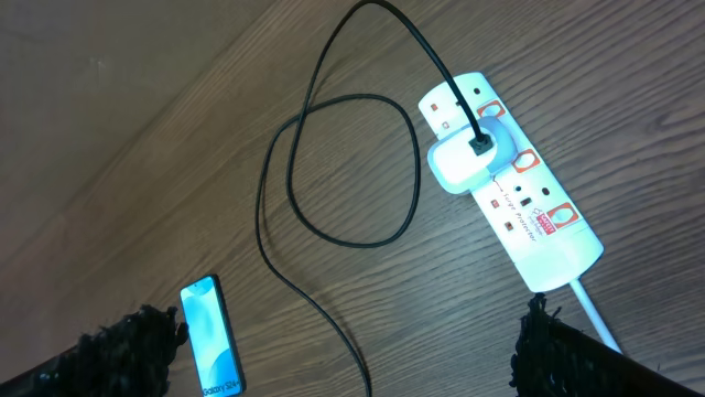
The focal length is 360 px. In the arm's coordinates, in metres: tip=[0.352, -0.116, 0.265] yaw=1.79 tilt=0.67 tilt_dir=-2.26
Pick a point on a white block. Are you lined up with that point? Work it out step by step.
White block: at (457, 165)
Spot straight below the gripper: (478, 256)
Error right in the image ≈ -0.007 m
Error up in the image ≈ 0.078 m
Image right, in the arm's axes = (cos(yaw), sin(yaw)) = (cos(1.79), sin(1.79)) = (-0.217, 0.976)
Image up, in the arm's axes = (-sin(yaw), cos(yaw)) = (-0.976, -0.217)
Move = error right × image right + error up × image up = -0.007 × (-0.217, 0.976) + 0.078 × (-0.976, -0.217) = (-0.075, -0.024) m
New position = tip + move = (0.352, -0.116) + (-0.075, -0.024) = (0.277, -0.140) m
Length of the move = √((-0.075)² + (-0.024)²) = 0.079 m
Lined up (within 0.02 m)? 0.079 ≥ 0.02, so no
